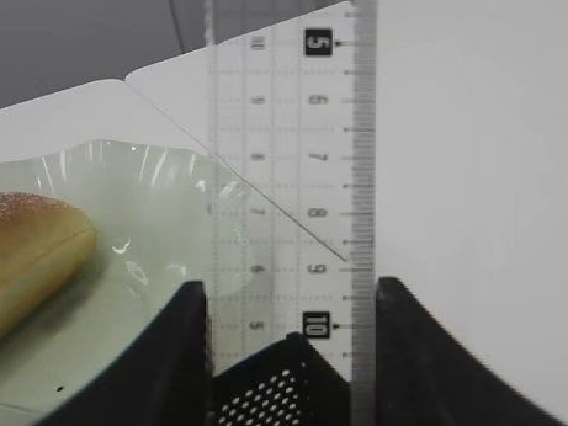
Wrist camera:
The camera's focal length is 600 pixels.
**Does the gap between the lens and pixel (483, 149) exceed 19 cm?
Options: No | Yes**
Yes

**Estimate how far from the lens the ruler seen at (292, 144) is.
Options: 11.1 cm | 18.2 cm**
11.1 cm

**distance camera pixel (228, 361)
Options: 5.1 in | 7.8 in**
5.1 in

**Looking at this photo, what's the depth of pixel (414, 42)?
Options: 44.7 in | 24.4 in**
24.4 in

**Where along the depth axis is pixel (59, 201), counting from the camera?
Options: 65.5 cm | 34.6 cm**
34.6 cm

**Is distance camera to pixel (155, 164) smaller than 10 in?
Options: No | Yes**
No

